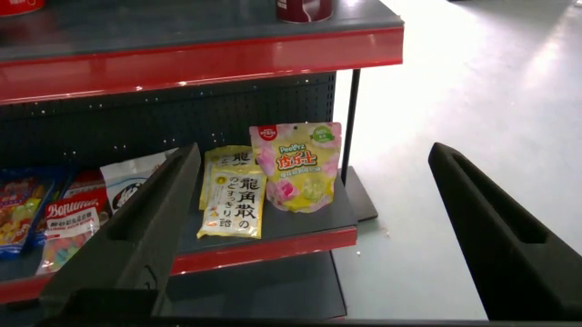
> Nearer to camera: the point at (280, 133), or the point at (264, 272)?
(1) the point at (264, 272)
(2) the point at (280, 133)
(2) the point at (280, 133)
> What is the distance between the camera and the point at (184, 78)?
(1) 0.526 meters
(2) 0.874 meters
(3) 0.316 meters
(3) 0.316 meters
> Between the point at (369, 82) and the point at (94, 109), which is at greater depth?
(1) the point at (94, 109)
(2) the point at (369, 82)
(2) the point at (369, 82)
> State how much farther from the camera the point at (243, 312) is than the point at (229, 62).
(1) 0.398 meters
(2) 0.623 meters
(2) 0.623 meters
